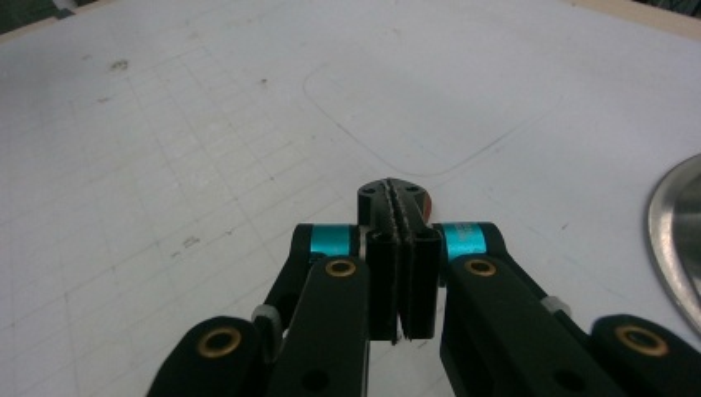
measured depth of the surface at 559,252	157 millimetres
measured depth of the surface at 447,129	216 millimetres
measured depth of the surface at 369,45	295 millimetres
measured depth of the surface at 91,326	163 millimetres
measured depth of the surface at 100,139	258 millimetres
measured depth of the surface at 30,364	156 millimetres
